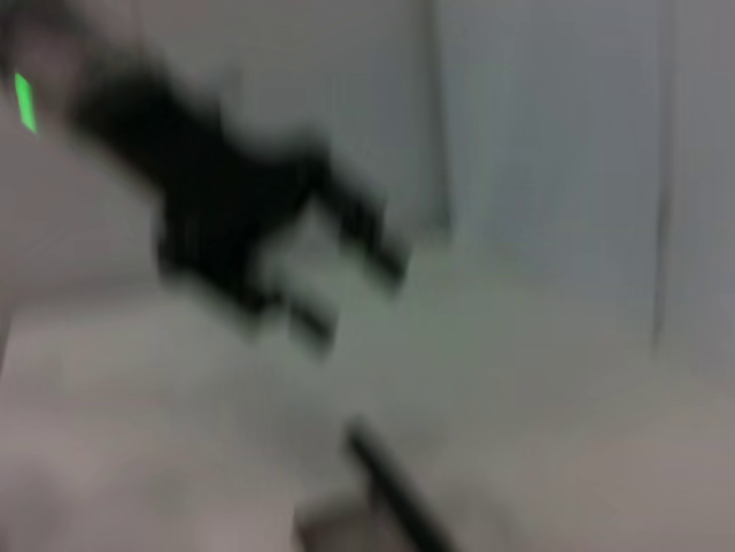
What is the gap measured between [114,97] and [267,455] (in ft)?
0.940

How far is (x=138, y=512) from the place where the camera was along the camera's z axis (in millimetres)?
474

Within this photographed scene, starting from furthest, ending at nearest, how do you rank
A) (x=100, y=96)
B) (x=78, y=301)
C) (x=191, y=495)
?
(x=78, y=301), (x=191, y=495), (x=100, y=96)

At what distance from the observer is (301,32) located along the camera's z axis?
80.1 cm

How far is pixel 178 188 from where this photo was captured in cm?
37.2

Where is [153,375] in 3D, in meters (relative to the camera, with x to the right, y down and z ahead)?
(-0.205, 0.090, 0.647)

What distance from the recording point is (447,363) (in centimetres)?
65.2

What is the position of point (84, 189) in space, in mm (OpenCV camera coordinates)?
(-320, -98, 773)

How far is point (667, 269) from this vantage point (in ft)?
2.073

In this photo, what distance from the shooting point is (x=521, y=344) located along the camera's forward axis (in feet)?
2.242

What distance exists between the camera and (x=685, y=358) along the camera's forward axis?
0.646 meters

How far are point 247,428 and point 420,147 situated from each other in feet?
1.533

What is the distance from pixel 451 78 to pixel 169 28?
0.321 meters

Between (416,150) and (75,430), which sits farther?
(416,150)

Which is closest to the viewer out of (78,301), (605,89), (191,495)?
(191,495)

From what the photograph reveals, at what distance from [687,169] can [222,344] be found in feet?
1.498

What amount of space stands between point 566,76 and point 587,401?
1.006 feet

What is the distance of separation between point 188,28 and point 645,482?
0.626 m

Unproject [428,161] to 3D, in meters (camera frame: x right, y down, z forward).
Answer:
(0.070, -0.151, 0.903)

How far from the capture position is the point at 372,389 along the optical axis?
2.012ft

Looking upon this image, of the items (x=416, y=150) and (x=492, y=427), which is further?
(x=416, y=150)

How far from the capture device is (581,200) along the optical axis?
2.292 feet
